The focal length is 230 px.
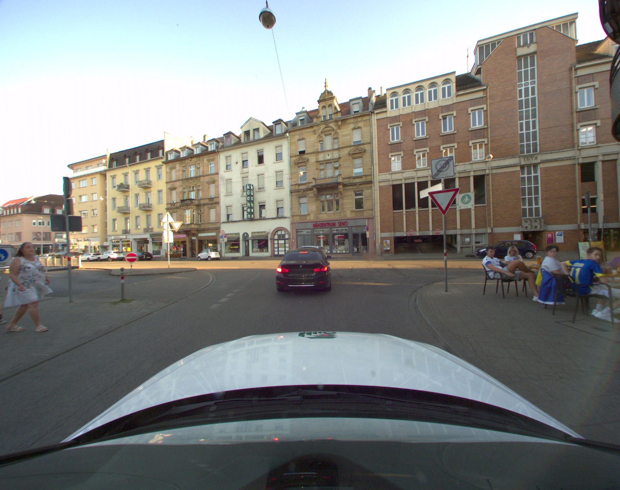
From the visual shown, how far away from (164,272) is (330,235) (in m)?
18.5

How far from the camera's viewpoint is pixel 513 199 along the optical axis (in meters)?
22.4

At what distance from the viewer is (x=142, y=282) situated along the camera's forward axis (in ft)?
35.7

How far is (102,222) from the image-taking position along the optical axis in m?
45.7

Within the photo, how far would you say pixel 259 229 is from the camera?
3232 centimetres

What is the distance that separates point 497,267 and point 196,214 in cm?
3850

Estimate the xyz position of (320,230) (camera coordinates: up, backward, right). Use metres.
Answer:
(1.67, -29.38, 0.84)

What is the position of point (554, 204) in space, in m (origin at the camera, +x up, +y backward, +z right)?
(3.57, -21.30, 22.06)

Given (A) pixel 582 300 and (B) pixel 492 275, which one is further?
(B) pixel 492 275

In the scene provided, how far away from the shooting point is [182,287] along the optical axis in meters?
9.24

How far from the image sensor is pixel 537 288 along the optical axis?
4.80 meters

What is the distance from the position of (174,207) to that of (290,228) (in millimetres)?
21104

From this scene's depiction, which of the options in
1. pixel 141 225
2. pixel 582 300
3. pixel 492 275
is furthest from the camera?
pixel 141 225

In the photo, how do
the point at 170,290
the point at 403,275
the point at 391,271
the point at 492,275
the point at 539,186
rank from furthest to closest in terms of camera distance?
the point at 539,186 → the point at 391,271 → the point at 403,275 → the point at 170,290 → the point at 492,275

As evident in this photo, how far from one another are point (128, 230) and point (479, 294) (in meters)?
52.5

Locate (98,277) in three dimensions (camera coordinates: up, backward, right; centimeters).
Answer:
(-190, -1329, -1236)

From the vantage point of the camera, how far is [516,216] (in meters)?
22.3

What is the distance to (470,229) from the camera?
2367 cm

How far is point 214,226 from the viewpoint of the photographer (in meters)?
35.1

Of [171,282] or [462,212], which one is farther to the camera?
[462,212]

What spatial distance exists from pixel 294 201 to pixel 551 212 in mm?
26344

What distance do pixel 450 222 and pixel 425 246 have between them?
22.7ft
